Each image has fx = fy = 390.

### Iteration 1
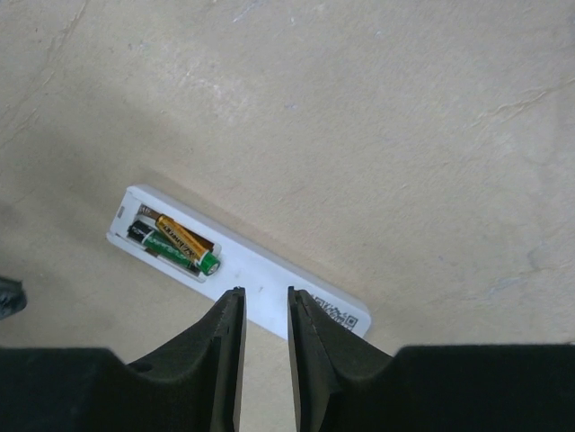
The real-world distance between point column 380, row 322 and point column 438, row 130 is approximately 11.1cm.
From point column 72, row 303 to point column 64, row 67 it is 14.2cm.

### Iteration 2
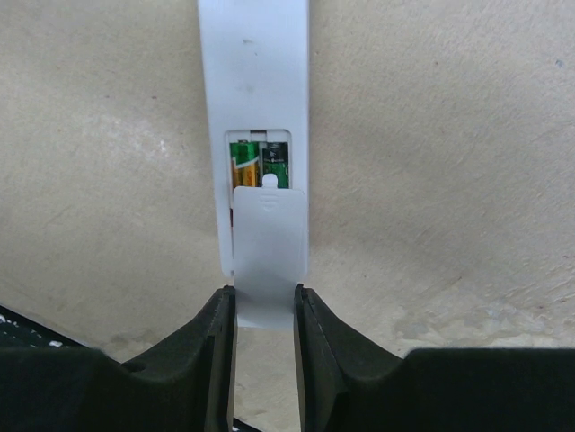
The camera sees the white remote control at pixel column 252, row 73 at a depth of 12.9cm.
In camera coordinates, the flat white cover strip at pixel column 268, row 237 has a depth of 13.8cm.
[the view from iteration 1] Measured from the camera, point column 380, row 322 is 22.5cm away.
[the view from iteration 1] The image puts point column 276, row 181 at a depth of 22.0cm.

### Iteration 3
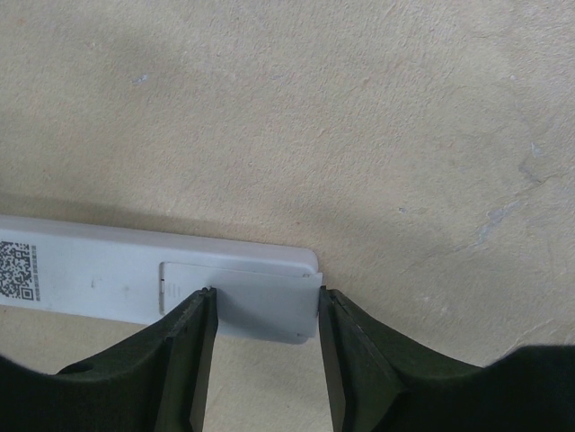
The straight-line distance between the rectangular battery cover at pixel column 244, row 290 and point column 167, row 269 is 3.1cm.
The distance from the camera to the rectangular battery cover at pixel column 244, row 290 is 14.9cm.
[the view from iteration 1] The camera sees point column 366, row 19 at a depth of 20.7cm.
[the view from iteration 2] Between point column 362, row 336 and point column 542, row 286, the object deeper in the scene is point column 542, row 286.
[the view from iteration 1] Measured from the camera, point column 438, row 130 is 21.1cm away.
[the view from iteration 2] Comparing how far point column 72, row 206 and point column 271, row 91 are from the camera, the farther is point column 72, row 206.
